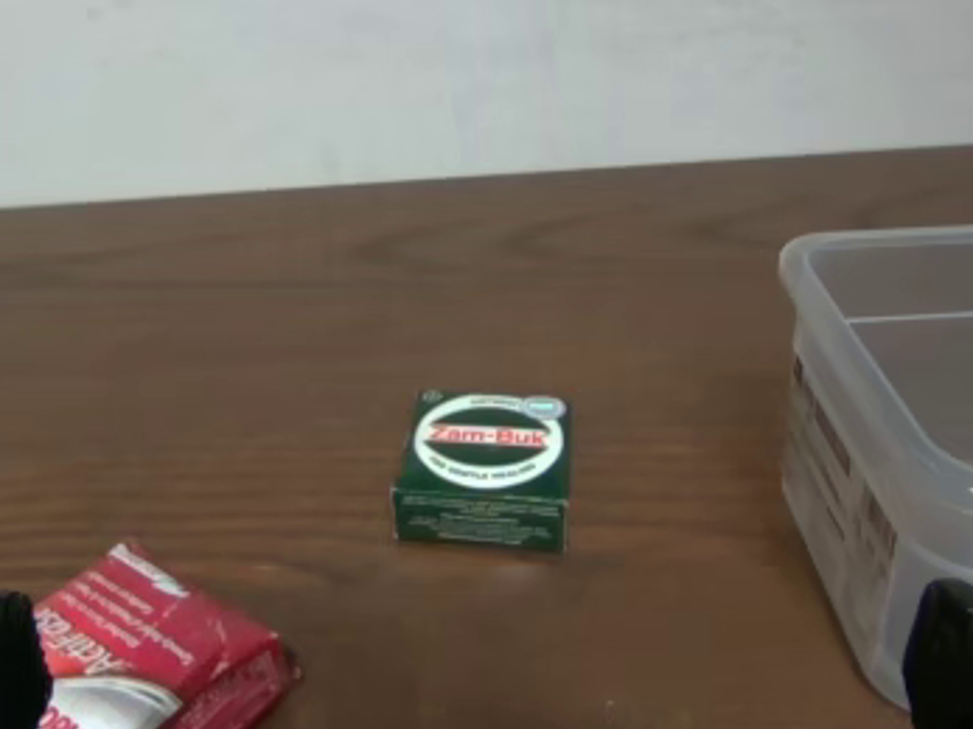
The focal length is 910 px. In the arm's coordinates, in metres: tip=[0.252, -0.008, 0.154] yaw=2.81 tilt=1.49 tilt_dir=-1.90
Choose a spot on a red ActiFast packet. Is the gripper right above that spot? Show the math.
Red ActiFast packet: pixel (169, 668)
Where the gripper would land: below the picture
Gap right in the picture ≈ -0.082 m
Gap up in the picture ≈ 0.099 m
Picture right, in the arm's axes = (cos(yaw), sin(yaw)) = (cos(2.81), sin(2.81)) = (-0.946, 0.326)
Picture up, in the arm's axes = (-sin(yaw), cos(yaw)) = (-0.326, -0.946)
Move = gap right × picture right + gap up × picture up = -0.082 × (-0.946, 0.326) + 0.099 × (-0.326, -0.946) = (0.045, -0.120) m
Goal = tip + move = (0.252, -0.008) + (0.045, -0.120) = (0.297, -0.128) m
Length of the move = √(0.045² + (-0.120)²) = 0.128 m
Lined up (within 0.02 m)? 0.128 ≥ 0.02, so no
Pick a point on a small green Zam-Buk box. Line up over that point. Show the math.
Small green Zam-Buk box: pixel (480, 492)
Where the gripper would land: below the picture
Gap right in the picture ≈ 0.005 m
Gap up in the picture ≈ 0.178 m
Picture right, in the arm's axes = (cos(yaw), sin(yaw)) = (cos(2.81), sin(2.81)) = (-0.946, 0.326)
Picture up, in the arm's axes = (-sin(yaw), cos(yaw)) = (-0.326, -0.946)
Move = gap right × picture right + gap up × picture up = 0.005 × (-0.946, 0.326) + 0.178 × (-0.326, -0.946) = (-0.063, -0.167) m
Goal = tip + move = (0.252, -0.008) + (-0.063, -0.167) = (0.189, -0.175) m
Length of the move = √((-0.063)² + (-0.167)²) = 0.178 m
Lined up to begin with (within 0.02 m)? 0.178 ≥ 0.02, so no
